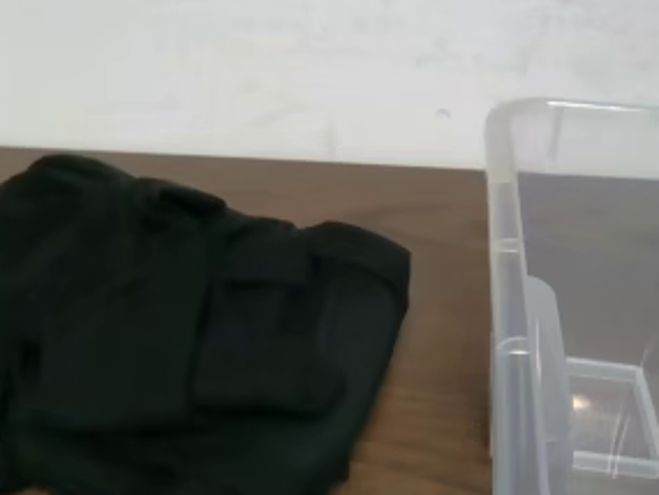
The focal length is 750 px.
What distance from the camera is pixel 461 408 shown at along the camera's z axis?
35.6cm

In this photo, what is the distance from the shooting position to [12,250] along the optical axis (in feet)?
1.198

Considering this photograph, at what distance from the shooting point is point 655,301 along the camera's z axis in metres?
0.359

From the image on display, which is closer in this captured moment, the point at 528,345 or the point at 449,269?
the point at 528,345

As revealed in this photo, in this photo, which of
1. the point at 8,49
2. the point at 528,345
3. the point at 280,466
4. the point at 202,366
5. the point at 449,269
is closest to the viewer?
the point at 528,345

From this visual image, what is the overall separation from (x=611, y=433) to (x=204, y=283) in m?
0.200

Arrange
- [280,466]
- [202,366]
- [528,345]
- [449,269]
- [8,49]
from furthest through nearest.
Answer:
[8,49] → [449,269] → [202,366] → [280,466] → [528,345]

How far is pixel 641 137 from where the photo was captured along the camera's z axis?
0.319 meters

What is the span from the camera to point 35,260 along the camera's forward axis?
0.359 m

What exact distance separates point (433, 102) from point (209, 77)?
0.177 meters

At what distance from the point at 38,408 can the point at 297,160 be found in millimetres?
366

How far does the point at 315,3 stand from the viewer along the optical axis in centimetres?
57.0

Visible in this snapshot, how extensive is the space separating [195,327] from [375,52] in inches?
13.23

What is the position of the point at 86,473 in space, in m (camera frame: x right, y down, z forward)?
(-0.093, 0.086, 0.278)

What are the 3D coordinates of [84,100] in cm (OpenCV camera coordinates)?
(-20.1, -12.0, 62.1)

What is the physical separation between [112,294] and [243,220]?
0.091 m

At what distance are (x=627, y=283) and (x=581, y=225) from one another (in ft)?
0.130

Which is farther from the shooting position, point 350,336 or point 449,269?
point 449,269

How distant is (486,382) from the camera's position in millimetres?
374

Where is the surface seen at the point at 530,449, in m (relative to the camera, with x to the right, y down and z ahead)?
(0.041, 0.042, 0.152)

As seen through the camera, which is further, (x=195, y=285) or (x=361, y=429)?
(x=195, y=285)

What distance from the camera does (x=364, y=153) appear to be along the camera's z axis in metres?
0.620

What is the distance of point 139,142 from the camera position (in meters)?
0.632
